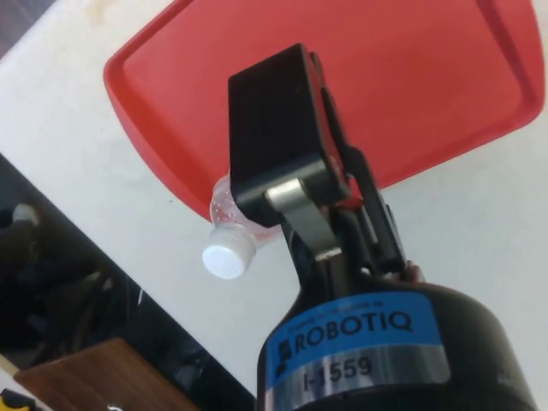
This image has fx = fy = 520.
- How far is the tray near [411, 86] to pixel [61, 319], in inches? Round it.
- 69in
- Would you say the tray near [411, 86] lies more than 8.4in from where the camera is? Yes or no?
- yes
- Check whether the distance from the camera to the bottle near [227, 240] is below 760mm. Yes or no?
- yes
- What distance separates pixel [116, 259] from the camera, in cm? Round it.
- 74cm
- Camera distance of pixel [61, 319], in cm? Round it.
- 190cm
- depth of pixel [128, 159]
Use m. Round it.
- 0.62m
